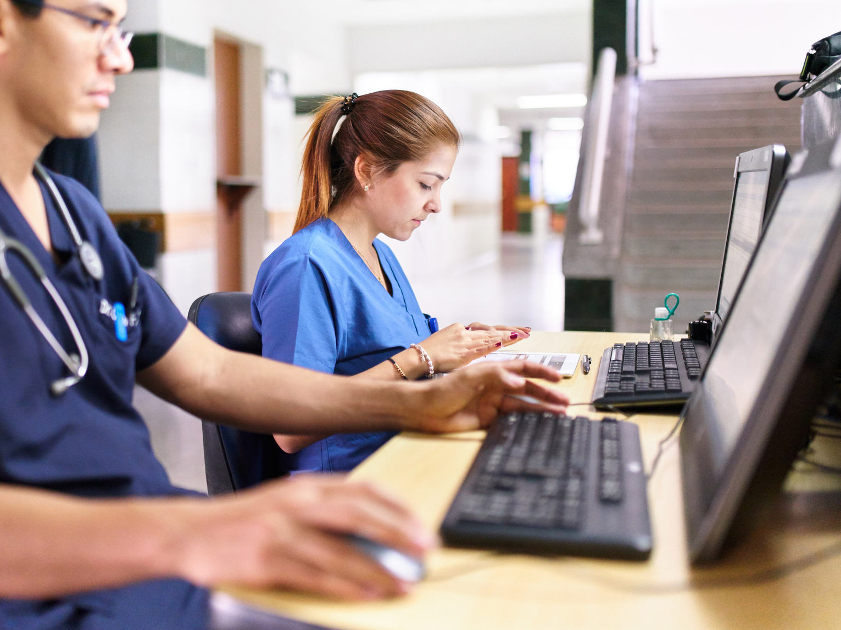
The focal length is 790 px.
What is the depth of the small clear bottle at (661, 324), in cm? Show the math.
Endpoints: (660, 307), (660, 341)
Real size ≈ 8.3 cm
Size in the image = 341 − 307 = 34 px
Depth = focal length × real size / size in the image = 790 × 8.3 / 34 = 192.9 cm
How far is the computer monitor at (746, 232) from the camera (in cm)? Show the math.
Endpoints: (787, 153), (712, 342)
Real size ≈ 37.3 cm
Size in the image = √((787 − 712)² + (342 − 153)²) = 203 px
Depth = focal length × real size / size in the image = 790 × 37.3 / 203 = 145.2 cm
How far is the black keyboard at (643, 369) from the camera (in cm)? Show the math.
Endpoints: (596, 377), (701, 369)
Real size ≈ 17.8 cm
Size in the image = √((701 − 596)² + (377 − 369)²) = 105 px
Depth = focal length × real size / size in the image = 790 × 17.8 / 105 = 133.9 cm
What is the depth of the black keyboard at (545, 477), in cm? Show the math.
Endpoints: (442, 524), (652, 538)
Real size ≈ 19.9 cm
Size in the image = √((652 − 442)² + (538 − 524)²) = 210 px
Depth = focal length × real size / size in the image = 790 × 19.9 / 210 = 74.9 cm
